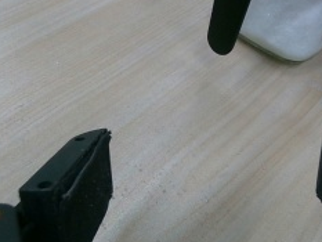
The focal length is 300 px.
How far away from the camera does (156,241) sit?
12.1 cm

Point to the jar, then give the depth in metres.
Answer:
[299,11], 0.201 metres

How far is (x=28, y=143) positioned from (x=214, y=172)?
8.7 centimetres

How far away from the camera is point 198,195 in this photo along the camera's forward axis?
0.429ft

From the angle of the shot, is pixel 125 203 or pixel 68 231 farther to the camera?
pixel 125 203

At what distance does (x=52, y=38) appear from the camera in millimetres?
184

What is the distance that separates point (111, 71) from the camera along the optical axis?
170 mm

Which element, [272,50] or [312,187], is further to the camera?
[272,50]

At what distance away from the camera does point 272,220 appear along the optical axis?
0.408 ft

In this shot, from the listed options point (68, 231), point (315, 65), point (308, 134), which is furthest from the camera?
point (315, 65)

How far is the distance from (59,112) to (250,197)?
10.1 centimetres

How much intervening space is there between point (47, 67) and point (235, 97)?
0.10m

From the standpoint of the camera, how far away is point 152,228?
0.404 feet

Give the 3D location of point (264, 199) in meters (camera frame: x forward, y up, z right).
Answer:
(0.129, -0.035, 0.046)

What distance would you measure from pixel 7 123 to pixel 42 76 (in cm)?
3.1

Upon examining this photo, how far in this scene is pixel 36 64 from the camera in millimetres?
172

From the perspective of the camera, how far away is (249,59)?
176 millimetres

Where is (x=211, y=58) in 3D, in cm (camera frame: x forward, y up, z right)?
(17.6, 3.7, 3.1)
